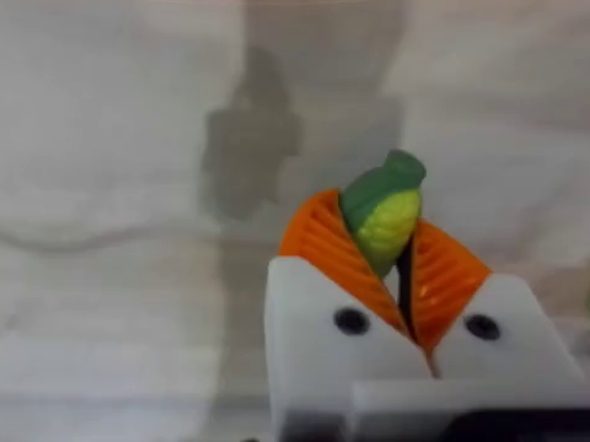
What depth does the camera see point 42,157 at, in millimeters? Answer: Approximately 232 millimeters.
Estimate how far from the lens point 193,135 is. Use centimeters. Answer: Close to 24.4 centimeters.
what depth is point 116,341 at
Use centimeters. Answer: Close to 28.5 centimeters.
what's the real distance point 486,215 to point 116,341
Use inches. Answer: Roughly 10.1 inches in a straight line.
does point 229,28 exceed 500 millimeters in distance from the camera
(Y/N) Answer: N
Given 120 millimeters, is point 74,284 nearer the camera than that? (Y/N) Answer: N
